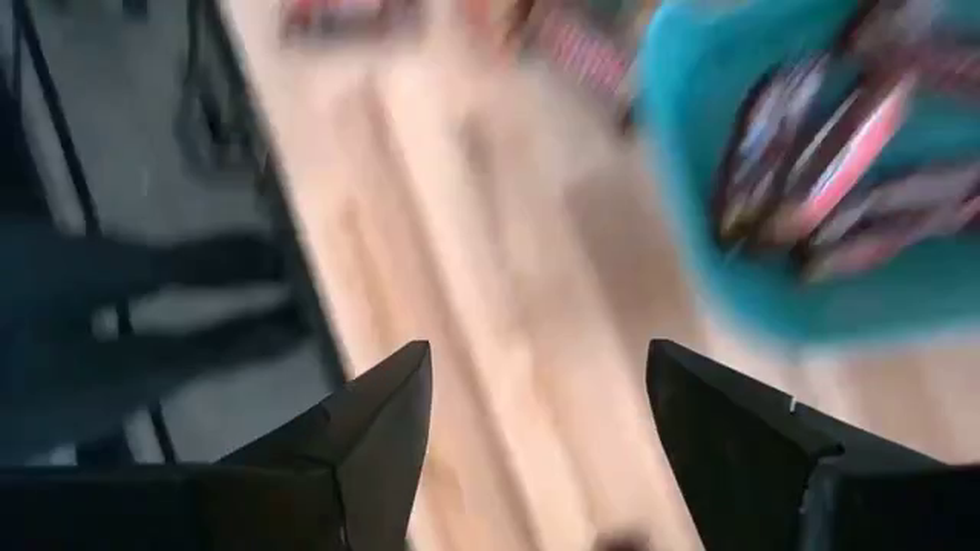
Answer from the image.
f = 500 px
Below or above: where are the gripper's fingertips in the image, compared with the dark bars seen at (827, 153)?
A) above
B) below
B
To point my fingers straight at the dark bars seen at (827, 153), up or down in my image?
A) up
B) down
A
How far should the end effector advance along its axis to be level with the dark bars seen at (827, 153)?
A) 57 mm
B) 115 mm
B
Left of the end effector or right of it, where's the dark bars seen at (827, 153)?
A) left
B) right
B
